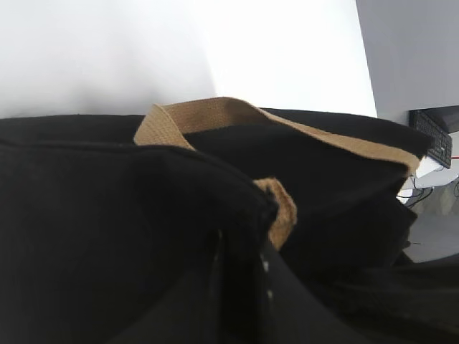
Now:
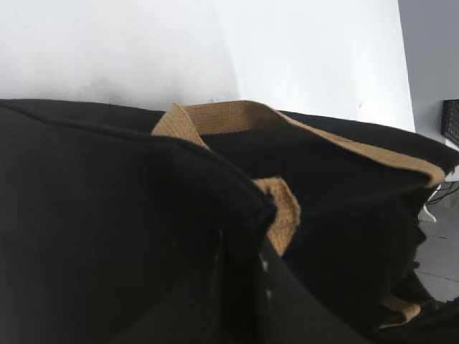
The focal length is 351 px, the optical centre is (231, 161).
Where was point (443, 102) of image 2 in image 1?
[409, 112]
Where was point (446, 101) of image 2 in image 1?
[412, 111]
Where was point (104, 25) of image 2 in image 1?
[34, 47]
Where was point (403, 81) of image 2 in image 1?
[366, 94]
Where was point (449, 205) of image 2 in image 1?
[421, 210]
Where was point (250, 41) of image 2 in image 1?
[204, 59]
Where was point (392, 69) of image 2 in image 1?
[355, 83]
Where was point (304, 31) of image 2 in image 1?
[262, 48]
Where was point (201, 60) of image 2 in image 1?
[150, 81]
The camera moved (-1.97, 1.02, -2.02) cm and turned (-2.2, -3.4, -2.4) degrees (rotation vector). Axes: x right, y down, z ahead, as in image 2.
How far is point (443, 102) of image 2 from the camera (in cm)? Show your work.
Same point in image 1: (409, 112)
Lens distortion: small
Without the rotation = (409, 112) rotated by (2.2, 3.4, 2.4) degrees = (439, 105)
Shift in x = 439 − 443 = -4 px, too small to triangulate
Depth by eye ≈ 95.8 cm
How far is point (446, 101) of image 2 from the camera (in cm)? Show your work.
Same point in image 1: (412, 111)
Lens distortion: small
Without the rotation = (412, 111) rotated by (2.2, 3.4, 2.4) degrees = (443, 104)
Shift in x = 443 − 446 = -3 px, too small to triangulate
Depth by eye ≈ 96.2 cm
